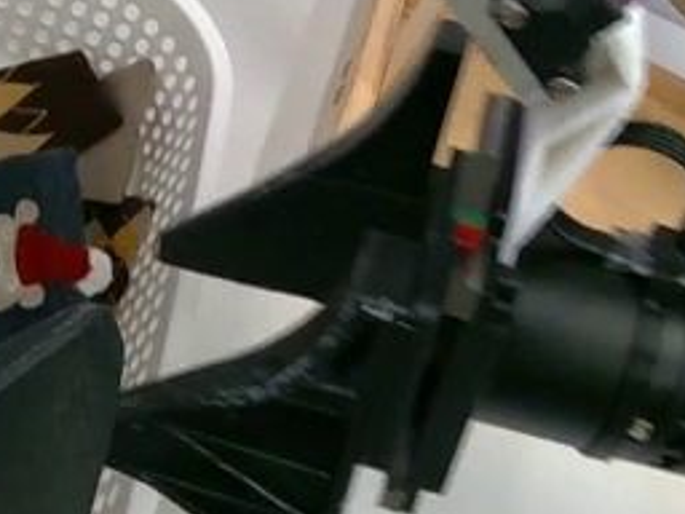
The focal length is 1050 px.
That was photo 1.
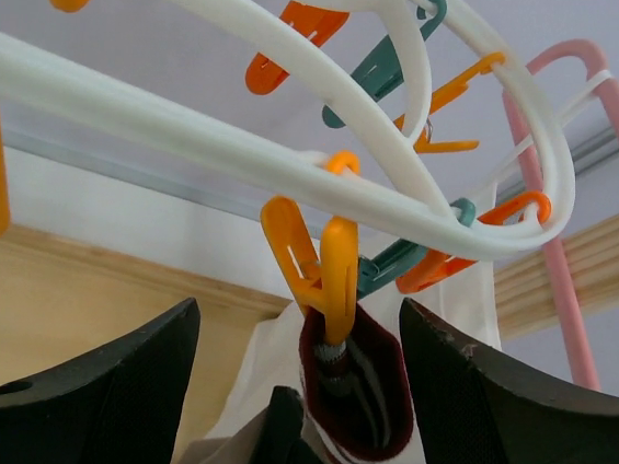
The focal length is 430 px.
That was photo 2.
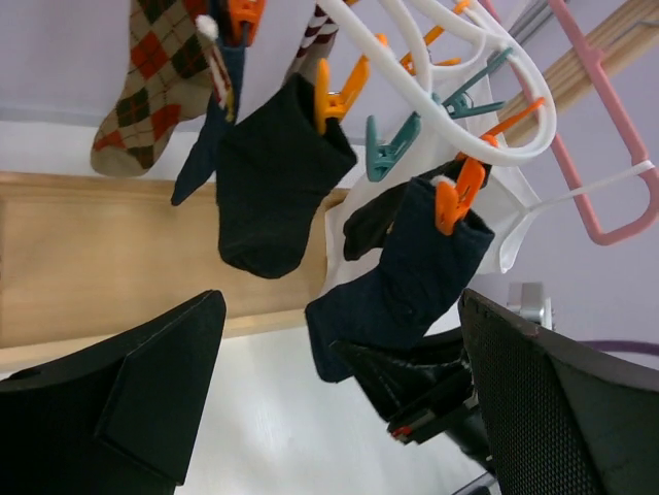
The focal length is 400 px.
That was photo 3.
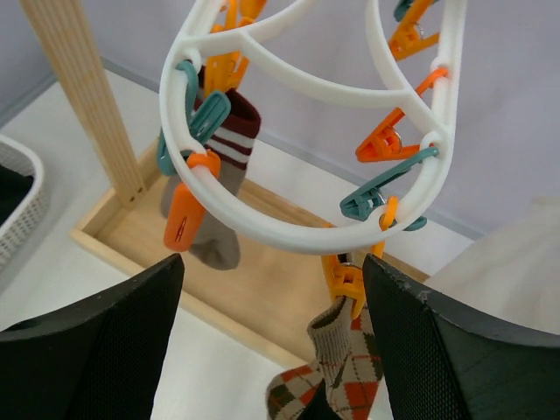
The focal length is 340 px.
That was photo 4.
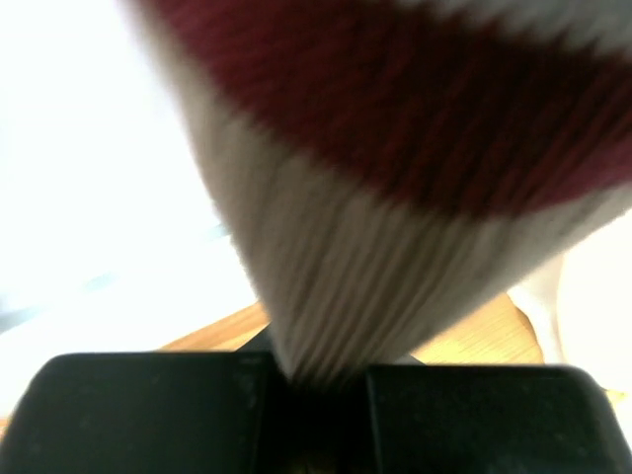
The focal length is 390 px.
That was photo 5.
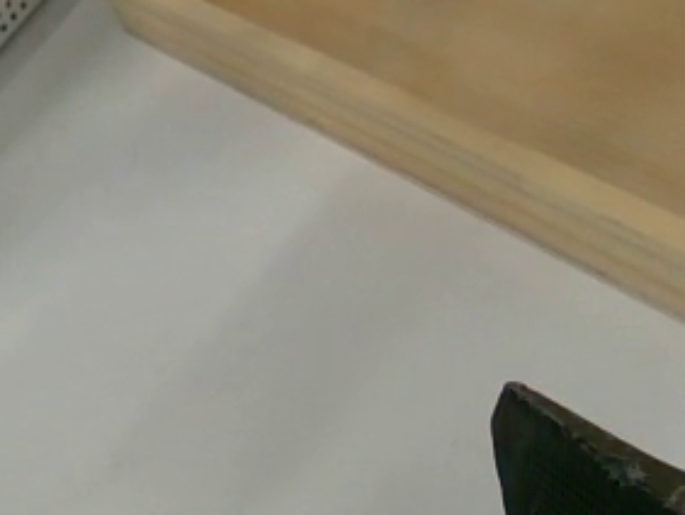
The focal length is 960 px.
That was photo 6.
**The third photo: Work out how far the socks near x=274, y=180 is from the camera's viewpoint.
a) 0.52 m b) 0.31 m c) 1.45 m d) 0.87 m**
b) 0.31 m

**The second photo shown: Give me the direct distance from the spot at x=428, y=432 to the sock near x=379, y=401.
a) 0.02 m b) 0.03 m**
b) 0.03 m

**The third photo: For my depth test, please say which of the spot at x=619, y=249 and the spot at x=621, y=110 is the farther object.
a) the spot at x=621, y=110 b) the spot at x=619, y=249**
b) the spot at x=619, y=249

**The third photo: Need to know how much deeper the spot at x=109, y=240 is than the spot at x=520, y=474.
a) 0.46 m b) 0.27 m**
a) 0.46 m

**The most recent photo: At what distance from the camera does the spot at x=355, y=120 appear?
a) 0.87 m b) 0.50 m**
b) 0.50 m

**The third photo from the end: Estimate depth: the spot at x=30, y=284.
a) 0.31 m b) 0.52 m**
b) 0.52 m

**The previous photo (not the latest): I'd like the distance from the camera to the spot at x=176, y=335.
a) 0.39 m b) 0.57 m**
a) 0.39 m

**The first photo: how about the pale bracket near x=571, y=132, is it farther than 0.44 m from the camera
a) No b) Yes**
a) No

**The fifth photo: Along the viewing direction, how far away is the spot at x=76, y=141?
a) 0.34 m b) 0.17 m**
a) 0.34 m

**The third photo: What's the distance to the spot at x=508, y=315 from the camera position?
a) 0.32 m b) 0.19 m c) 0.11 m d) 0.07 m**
c) 0.11 m

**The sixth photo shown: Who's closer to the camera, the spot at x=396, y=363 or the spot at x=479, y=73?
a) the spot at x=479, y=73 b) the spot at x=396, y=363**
b) the spot at x=396, y=363

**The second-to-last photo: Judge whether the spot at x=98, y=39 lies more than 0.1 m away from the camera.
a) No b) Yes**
b) Yes

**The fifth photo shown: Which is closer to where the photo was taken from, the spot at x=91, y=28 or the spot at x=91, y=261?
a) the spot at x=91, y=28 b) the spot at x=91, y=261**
a) the spot at x=91, y=28

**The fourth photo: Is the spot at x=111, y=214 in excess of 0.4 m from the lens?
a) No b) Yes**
b) Yes

